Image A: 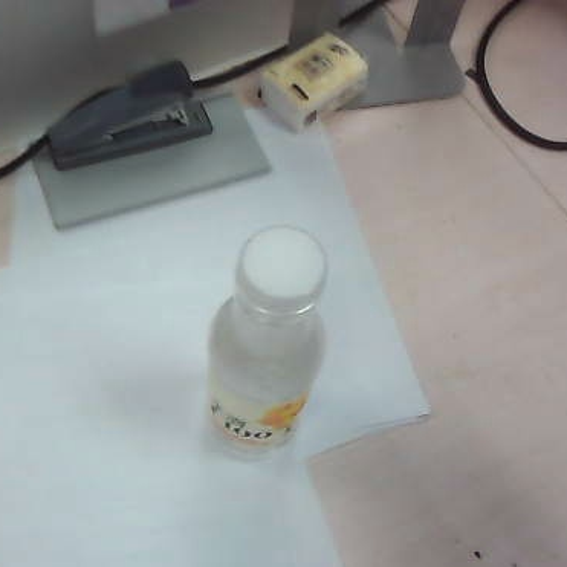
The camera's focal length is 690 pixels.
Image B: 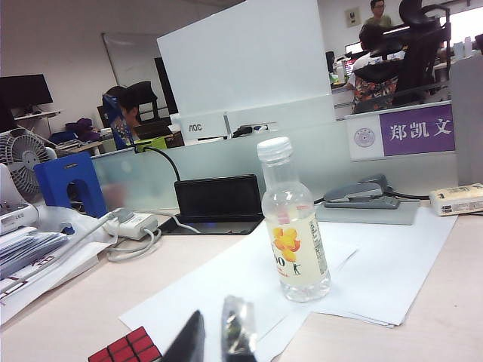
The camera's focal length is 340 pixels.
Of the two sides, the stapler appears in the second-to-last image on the left.
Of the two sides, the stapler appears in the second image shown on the right.
